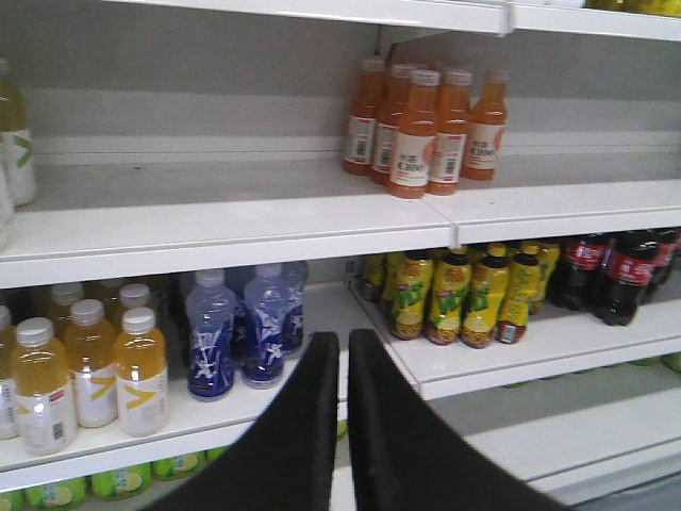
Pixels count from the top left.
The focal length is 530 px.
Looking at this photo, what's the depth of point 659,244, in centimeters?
110.7 cm or so.
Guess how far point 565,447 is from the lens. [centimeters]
Looks like 114.8 cm.
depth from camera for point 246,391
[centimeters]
I'd estimate 84.3 cm.
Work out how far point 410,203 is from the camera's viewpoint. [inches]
It's 33.0 in away.
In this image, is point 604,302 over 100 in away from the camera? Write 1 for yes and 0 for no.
0
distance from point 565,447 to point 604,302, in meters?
Around 0.326 m.
